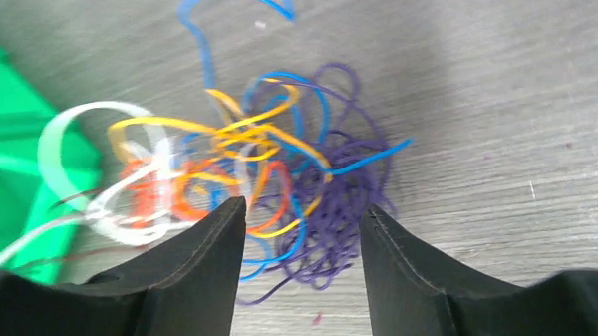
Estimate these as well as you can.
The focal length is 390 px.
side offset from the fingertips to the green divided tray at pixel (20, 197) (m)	left by 0.248
